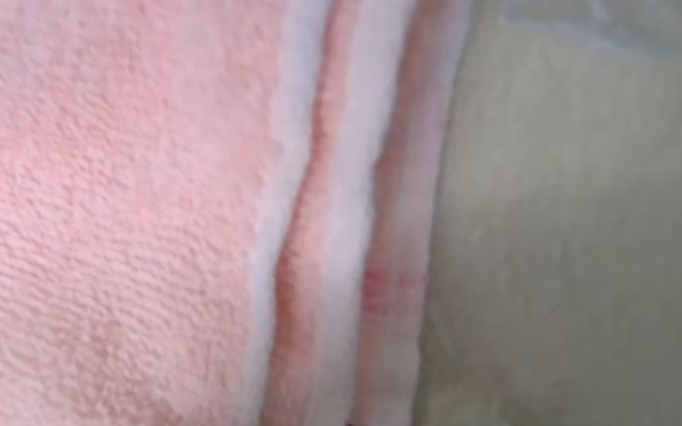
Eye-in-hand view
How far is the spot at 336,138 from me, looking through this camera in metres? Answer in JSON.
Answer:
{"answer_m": 0.099}
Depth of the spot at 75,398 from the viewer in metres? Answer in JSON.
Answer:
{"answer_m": 0.088}
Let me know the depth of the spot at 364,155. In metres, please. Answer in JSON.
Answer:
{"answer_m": 0.099}
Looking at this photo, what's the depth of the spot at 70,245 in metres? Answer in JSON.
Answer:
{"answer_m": 0.092}
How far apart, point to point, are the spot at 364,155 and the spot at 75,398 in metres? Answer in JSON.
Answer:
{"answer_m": 0.069}
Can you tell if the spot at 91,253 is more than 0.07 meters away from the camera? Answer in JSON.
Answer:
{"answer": true}
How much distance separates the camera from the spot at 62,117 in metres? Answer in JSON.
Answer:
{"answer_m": 0.093}
